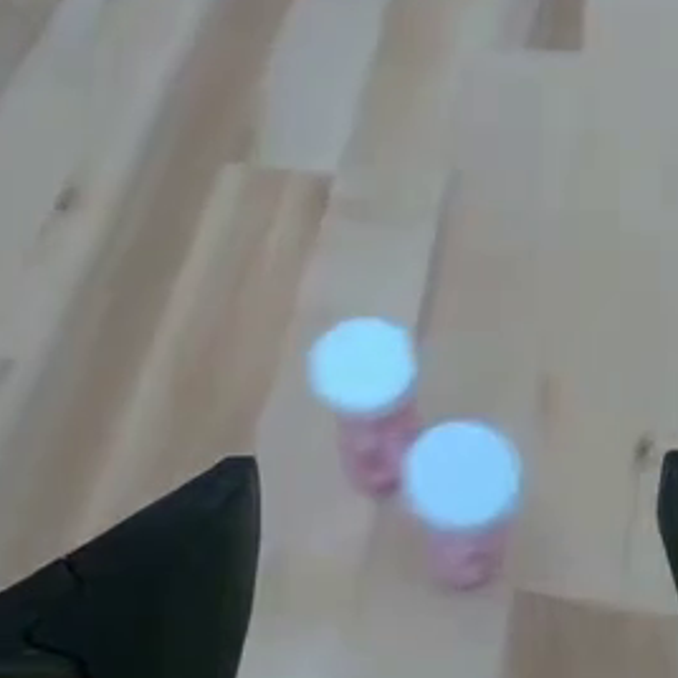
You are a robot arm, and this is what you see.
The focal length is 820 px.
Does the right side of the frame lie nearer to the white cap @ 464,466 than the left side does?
Yes.
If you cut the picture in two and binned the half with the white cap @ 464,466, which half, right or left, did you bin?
Right.
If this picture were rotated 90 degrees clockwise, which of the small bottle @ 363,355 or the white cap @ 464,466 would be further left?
The white cap.
